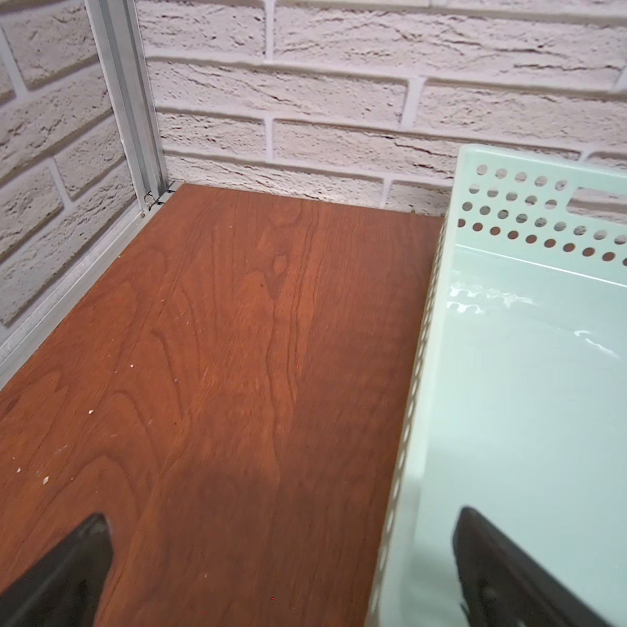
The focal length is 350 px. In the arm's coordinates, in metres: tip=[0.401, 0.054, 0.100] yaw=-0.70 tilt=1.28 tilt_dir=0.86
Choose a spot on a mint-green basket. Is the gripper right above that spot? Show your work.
Mint-green basket: pixel (601, 416)
Going straight down, the gripper lands at: (283, 596)
Offset right in the picture ≈ 0.195 m
Offset up in the picture ≈ 0.083 m
Picture right, in the arm's axes = (cos(yaw), sin(yaw)) = (cos(-0.70), sin(-0.70)) = (0.765, -0.644)
Picture up, in the arm's axes = (-sin(yaw), cos(yaw)) = (0.644, 0.765)
Move = offset right × picture right + offset up × picture up = 0.195 × (0.765, -0.644) + 0.083 × (0.644, 0.765) = (0.203, -0.062) m
New position = tip + move = (0.401, 0.054) + (0.203, -0.062) = (0.604, -0.008) m
Length of the move = √(0.203² + (-0.062)²) = 0.212 m
Lined up (within 0.02 m)? 0.212 ≥ 0.02, so no
